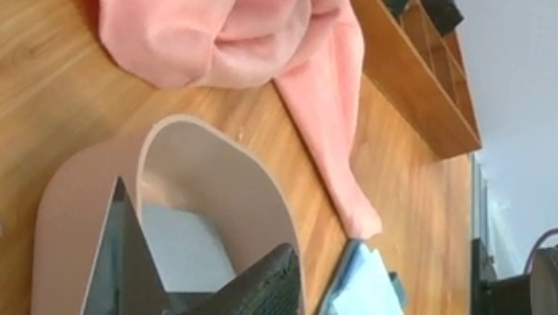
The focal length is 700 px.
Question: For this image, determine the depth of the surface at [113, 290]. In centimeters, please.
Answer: About 20.3 centimeters from the camera.

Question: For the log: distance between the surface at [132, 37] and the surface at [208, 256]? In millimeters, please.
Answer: Looks like 90 millimeters.

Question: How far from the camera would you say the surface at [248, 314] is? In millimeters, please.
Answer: Roughly 101 millimeters.

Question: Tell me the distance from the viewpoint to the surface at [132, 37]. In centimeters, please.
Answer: 28.7 centimeters or so.

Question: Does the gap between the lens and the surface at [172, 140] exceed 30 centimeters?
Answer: no

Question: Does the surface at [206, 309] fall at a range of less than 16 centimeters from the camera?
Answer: yes

